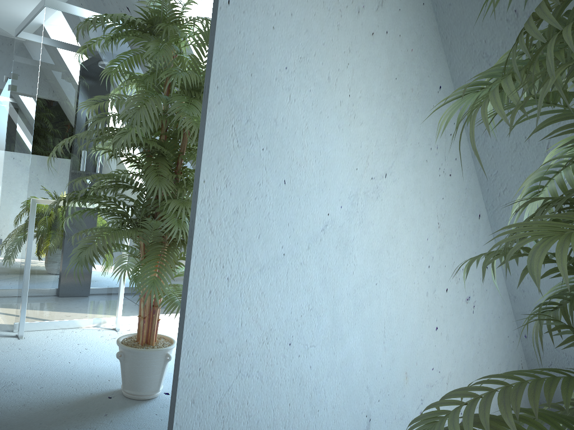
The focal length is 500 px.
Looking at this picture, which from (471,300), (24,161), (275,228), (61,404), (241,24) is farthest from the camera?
(471,300)

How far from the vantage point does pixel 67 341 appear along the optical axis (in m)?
1.19

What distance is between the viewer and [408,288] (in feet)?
6.36

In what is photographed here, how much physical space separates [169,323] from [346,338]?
0.68 metres

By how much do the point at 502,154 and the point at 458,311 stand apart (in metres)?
0.69

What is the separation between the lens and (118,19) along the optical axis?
1191 millimetres

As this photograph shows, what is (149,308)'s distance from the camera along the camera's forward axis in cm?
131

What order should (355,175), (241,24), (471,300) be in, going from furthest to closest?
(471,300)
(355,175)
(241,24)

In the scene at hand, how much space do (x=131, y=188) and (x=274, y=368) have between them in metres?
0.72

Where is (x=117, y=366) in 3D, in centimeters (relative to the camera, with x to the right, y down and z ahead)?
(-43, 39, 127)

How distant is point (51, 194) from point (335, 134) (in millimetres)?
882

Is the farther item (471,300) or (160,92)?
(471,300)

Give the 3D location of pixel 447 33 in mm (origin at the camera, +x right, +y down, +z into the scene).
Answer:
(610, -689, 1888)

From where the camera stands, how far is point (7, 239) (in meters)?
1.09

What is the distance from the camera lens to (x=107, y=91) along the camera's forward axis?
119 cm

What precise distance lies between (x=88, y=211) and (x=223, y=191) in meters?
0.36

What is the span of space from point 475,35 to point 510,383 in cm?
172

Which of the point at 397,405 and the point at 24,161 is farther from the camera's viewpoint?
the point at 397,405

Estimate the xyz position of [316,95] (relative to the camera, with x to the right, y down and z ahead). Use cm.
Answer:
(9, -38, 157)

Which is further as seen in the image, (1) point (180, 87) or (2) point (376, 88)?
(2) point (376, 88)

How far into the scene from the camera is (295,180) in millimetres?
1546

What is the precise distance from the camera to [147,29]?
1.23 metres

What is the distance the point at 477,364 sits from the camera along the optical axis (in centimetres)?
230
